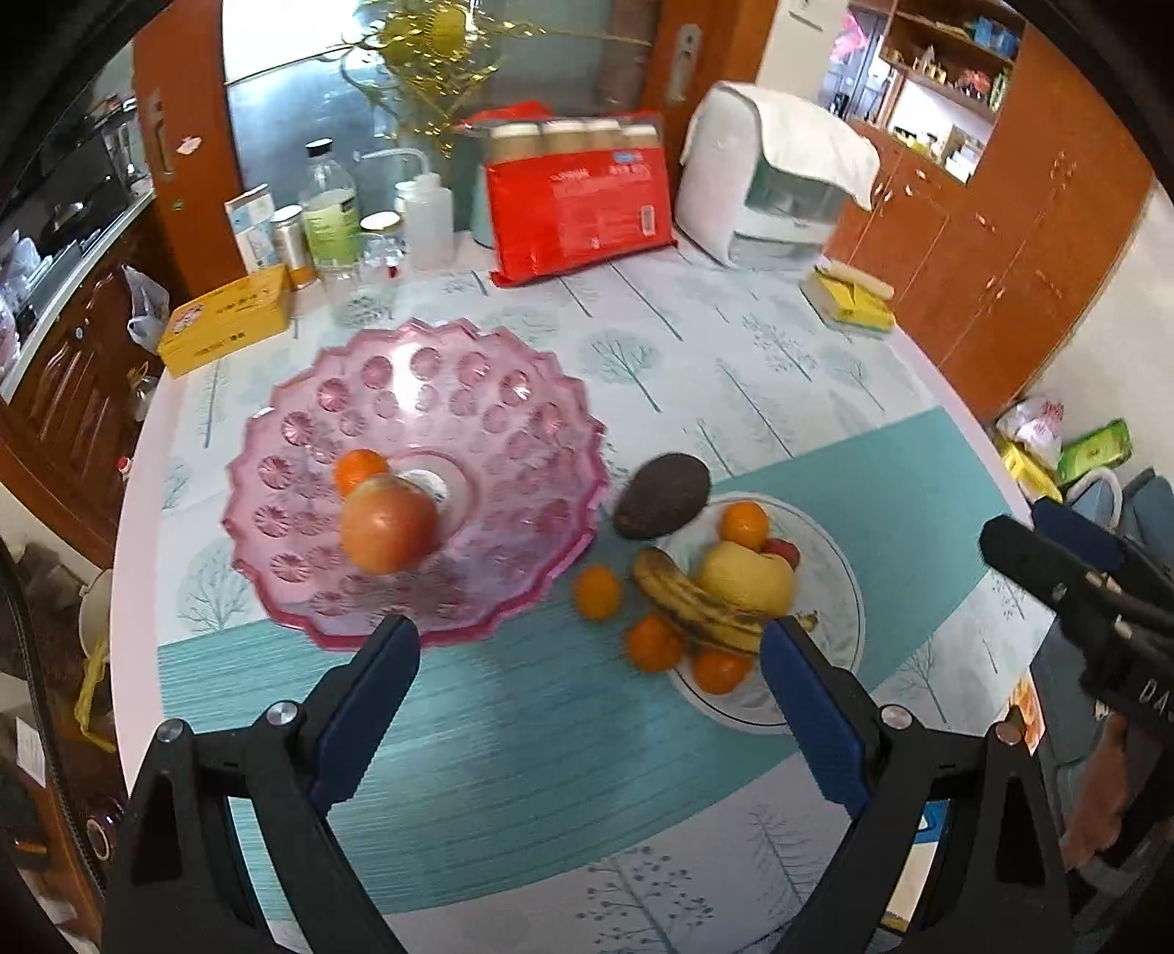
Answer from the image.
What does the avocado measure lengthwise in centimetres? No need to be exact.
8

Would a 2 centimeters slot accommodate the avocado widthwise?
No

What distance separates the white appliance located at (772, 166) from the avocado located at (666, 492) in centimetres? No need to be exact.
49

